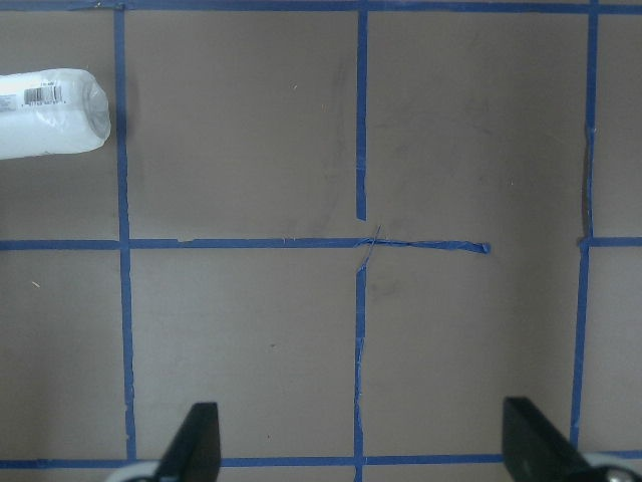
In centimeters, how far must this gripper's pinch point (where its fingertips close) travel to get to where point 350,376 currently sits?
35.1

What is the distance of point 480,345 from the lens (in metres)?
0.501

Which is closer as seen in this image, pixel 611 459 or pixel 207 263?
pixel 207 263

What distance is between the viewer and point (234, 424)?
1.647 ft

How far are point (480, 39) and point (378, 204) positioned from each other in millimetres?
195

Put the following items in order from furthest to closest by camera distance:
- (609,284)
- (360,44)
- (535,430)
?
1. (609,284)
2. (360,44)
3. (535,430)

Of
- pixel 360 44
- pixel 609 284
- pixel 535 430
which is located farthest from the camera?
pixel 609 284

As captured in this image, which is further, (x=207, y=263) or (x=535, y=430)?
(x=207, y=263)

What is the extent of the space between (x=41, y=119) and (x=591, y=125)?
0.528m

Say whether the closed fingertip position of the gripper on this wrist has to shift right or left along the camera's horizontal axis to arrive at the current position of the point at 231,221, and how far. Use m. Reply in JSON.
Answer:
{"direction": "left", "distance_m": 0.106}

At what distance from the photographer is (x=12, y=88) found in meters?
0.396

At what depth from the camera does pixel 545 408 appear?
510 mm

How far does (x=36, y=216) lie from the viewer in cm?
47.6

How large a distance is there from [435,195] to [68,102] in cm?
35.4

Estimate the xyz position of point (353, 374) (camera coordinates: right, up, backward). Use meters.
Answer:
(0.034, -0.141, -0.500)

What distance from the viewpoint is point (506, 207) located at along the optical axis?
48.8 centimetres

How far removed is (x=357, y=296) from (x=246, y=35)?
288 millimetres

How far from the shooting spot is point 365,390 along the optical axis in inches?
19.77

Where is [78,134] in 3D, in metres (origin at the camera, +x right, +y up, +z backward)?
(-0.217, 0.097, -0.414)

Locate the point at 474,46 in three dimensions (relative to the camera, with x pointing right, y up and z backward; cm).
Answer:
(15.5, 19.9, -47.1)

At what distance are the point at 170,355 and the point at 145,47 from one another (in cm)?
31.6

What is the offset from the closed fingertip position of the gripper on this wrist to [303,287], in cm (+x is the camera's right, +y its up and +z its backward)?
(-3.2, 1.1, -32.9)

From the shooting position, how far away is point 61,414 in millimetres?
496

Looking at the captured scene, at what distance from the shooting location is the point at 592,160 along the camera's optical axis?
1.591 feet

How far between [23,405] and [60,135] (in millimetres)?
294

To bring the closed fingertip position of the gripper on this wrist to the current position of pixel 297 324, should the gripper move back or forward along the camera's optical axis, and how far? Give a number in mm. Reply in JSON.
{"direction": "forward", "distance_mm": 333}
